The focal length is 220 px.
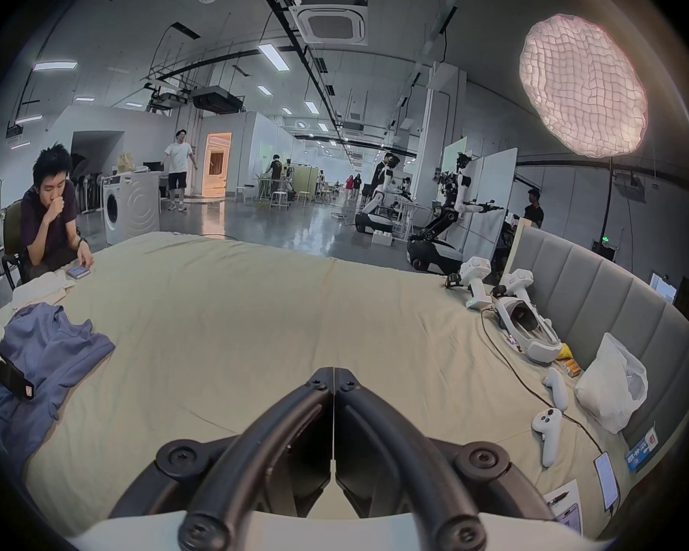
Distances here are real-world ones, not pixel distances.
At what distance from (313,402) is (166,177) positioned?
7826 mm

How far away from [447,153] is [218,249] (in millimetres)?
4398

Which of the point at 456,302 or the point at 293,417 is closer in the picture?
the point at 293,417

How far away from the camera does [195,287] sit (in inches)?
20.31

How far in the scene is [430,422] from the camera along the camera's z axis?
11.26 inches

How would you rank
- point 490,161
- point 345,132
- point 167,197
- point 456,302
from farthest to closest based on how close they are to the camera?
point 345,132 > point 167,197 > point 490,161 > point 456,302

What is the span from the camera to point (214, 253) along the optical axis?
2.499 ft

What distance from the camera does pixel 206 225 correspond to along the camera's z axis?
3079mm

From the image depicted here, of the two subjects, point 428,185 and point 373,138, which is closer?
point 428,185

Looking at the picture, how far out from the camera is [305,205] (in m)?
6.246

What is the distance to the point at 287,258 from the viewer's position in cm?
85.0

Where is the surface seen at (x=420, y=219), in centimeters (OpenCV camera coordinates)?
(159.9, -115.4, 426.4)

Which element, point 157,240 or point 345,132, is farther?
point 345,132

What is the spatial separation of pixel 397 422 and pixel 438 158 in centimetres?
617.4

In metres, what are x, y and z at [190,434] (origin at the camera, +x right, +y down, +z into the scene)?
(-0.204, 0.214, 0.188)

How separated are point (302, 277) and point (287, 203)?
5.137 m

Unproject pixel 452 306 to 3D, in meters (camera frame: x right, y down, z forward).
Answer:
(0.380, 0.108, 0.700)

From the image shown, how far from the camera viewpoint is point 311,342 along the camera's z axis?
42.7cm

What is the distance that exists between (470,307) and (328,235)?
9.696 ft

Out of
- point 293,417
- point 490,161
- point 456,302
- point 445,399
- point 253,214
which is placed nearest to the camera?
point 293,417

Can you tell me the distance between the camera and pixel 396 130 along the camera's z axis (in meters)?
5.833

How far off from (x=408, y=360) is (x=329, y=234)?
3301 mm

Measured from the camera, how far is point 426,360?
42.7 centimetres
